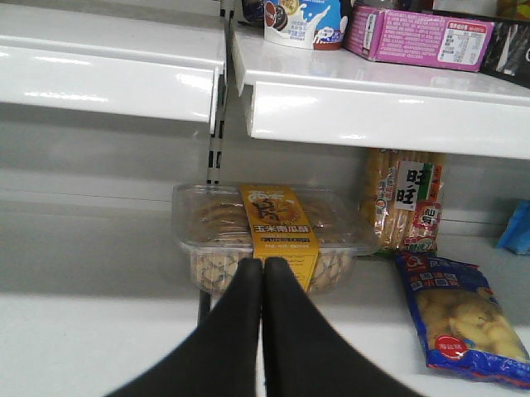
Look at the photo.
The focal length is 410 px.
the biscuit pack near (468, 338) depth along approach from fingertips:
23.7 centimeters
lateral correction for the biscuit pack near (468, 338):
Right
